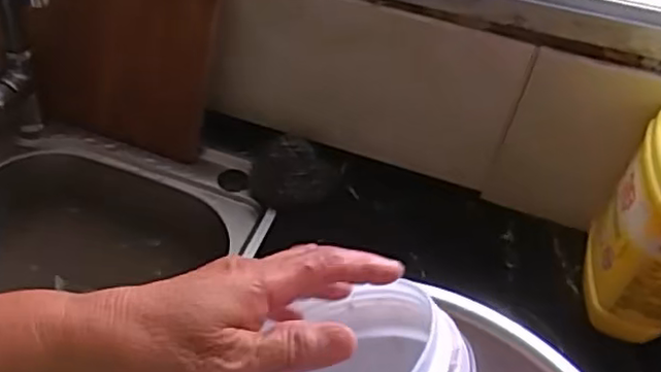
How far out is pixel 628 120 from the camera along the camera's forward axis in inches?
27.16

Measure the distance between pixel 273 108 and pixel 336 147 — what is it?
0.094 metres

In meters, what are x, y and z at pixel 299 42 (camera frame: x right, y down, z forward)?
(-0.036, -0.161, 0.729)

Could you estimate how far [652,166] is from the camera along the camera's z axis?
0.603 metres

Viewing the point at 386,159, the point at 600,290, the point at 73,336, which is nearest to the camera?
the point at 73,336

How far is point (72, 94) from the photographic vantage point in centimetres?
77.3

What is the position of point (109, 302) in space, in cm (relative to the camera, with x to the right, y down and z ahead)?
(-9.5, 5.0, 28.2)

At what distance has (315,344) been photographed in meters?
0.294

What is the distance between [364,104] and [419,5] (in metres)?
0.138

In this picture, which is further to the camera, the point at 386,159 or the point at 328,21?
the point at 386,159

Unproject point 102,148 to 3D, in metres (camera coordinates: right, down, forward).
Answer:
(-0.285, -0.047, 0.803)

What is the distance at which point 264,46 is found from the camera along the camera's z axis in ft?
2.409

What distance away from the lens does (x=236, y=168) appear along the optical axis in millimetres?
808

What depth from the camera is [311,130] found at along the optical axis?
81.0 centimetres

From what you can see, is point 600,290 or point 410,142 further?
point 410,142

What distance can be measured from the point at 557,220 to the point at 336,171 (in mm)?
263

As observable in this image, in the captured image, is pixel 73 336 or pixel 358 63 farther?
pixel 358 63

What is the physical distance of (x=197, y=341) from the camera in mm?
273

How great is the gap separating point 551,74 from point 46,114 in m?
0.587

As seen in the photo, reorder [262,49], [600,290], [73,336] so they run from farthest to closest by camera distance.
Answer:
1. [262,49]
2. [600,290]
3. [73,336]

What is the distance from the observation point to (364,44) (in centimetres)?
72.4

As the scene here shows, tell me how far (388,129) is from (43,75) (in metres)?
0.417

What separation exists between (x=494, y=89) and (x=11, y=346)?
577mm
